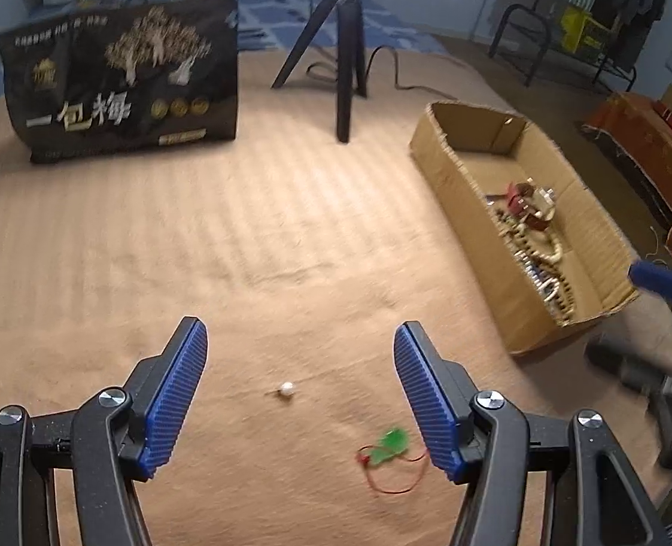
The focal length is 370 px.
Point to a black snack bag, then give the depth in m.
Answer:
(122, 81), 0.262 m

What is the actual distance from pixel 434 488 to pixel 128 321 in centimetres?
23.7

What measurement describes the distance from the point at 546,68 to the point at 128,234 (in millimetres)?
2540

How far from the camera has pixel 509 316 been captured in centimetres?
27.1

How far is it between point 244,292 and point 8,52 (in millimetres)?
315

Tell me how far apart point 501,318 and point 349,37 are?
0.311 m

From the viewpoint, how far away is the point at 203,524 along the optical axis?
0.171m

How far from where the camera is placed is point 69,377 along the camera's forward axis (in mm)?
192

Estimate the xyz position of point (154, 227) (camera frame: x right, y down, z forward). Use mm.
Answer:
(-147, -35, 273)

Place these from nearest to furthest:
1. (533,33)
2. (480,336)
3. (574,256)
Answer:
(480,336) → (574,256) → (533,33)

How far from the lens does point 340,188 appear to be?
344mm

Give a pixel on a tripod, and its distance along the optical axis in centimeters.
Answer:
(347,51), 34.0 centimeters

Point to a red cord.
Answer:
(364, 458)

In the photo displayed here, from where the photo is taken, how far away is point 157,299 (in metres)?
0.241

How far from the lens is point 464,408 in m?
0.078

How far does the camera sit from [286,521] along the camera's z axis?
0.183 meters

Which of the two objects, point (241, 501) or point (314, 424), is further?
point (314, 424)

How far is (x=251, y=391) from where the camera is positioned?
223mm

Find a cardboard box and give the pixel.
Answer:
(463,164)

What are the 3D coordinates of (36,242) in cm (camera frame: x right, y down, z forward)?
(-25.0, -1.8, 23.5)

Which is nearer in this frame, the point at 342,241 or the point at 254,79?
the point at 342,241
